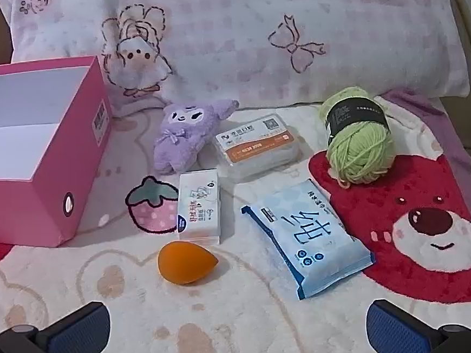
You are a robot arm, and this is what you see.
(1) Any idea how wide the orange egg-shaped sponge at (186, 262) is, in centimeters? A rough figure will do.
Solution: around 5 cm
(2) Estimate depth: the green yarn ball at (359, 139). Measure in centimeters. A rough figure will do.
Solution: around 40 cm
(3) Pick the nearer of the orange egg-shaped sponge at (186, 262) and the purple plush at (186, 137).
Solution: the orange egg-shaped sponge
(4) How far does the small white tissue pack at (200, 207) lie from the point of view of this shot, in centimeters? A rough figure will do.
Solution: around 41 cm
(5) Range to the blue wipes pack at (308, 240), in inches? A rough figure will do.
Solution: around 15 in
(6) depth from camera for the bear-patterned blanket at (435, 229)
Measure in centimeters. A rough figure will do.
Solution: around 39 cm
